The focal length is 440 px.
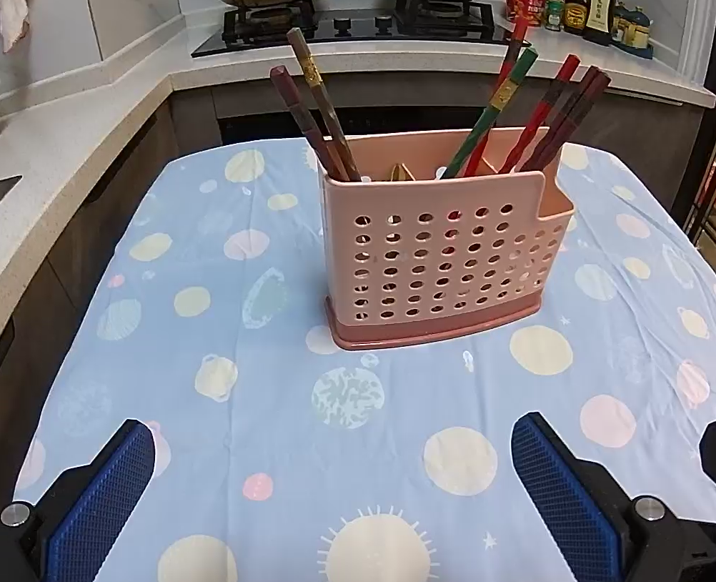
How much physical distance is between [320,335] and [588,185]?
41.9cm

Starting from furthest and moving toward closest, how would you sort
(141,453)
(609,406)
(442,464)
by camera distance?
1. (609,406)
2. (442,464)
3. (141,453)

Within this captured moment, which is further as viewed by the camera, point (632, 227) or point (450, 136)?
point (632, 227)

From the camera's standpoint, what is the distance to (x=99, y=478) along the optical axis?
7.8 centimetres

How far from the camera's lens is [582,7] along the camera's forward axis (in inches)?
38.06

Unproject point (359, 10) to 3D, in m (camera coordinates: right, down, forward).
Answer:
(0.018, -0.836, 1.123)

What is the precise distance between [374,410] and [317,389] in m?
0.044

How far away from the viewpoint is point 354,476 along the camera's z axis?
26.5 cm

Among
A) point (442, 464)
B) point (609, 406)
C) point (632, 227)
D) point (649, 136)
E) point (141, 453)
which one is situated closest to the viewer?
point (141, 453)

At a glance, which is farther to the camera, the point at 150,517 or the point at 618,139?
the point at 618,139

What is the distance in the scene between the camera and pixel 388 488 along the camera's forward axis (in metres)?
0.259

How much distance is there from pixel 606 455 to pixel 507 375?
0.330 ft

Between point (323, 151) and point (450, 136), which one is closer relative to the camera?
point (323, 151)

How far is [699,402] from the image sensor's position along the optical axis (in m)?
0.288

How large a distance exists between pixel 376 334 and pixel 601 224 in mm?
320

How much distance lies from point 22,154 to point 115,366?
0.482 meters

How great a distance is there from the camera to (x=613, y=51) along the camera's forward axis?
3.098 ft

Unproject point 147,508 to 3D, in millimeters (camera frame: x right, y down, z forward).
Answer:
(-136, 144, 240)

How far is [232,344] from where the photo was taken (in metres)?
0.338

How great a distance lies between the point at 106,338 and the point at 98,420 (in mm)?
83

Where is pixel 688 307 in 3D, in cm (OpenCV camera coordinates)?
(34.8, 1.7, 36.5)

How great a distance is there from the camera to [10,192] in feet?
1.425

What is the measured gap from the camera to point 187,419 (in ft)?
0.950
